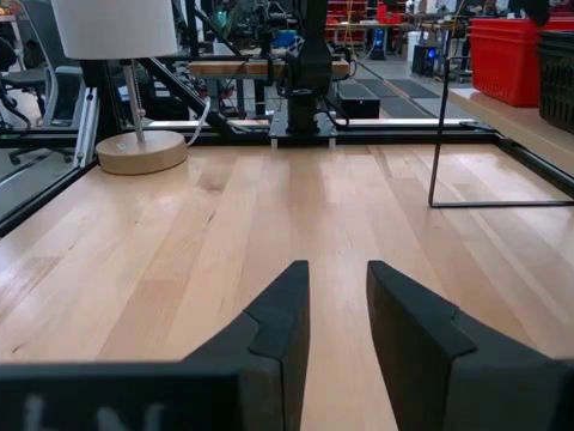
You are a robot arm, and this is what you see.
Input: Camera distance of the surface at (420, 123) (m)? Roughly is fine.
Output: 0.80
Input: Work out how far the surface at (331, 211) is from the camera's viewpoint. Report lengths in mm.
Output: 502
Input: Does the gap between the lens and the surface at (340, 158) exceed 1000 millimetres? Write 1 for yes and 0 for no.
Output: 0
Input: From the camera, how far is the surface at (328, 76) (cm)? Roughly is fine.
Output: 69
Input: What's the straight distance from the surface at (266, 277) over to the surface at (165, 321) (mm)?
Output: 100
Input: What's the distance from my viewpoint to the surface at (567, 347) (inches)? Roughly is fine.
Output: 11
